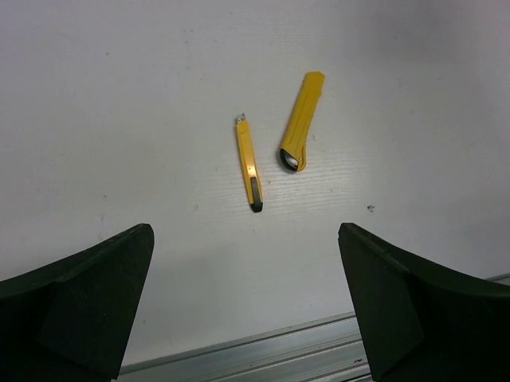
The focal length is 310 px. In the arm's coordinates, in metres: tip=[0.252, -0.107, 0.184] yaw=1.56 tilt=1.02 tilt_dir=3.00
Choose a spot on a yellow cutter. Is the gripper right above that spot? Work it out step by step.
Yellow cutter: pixel (292, 150)
Spot straight below the gripper: (216, 232)
Offset right in the image ≈ 0.082 m
Offset up in the image ≈ 0.089 m
Image right, in the arm's axes = (cos(yaw), sin(yaw)) = (cos(1.56), sin(1.56)) = (0.011, 1.000)
Image up, in the arm's axes = (-sin(yaw), cos(yaw)) = (-1.000, 0.011)
Move = offset right × image right + offset up × image up = 0.082 × (0.011, 1.000) + 0.089 × (-1.000, 0.011) = (-0.088, 0.083) m
Target = tip + move = (0.252, -0.107) + (-0.088, 0.083) = (0.164, -0.024) m
Distance to move = √((-0.088)² + 0.083²) = 0.121 m
Lined up (within 0.02 m)? 0.121 ≥ 0.02, so no
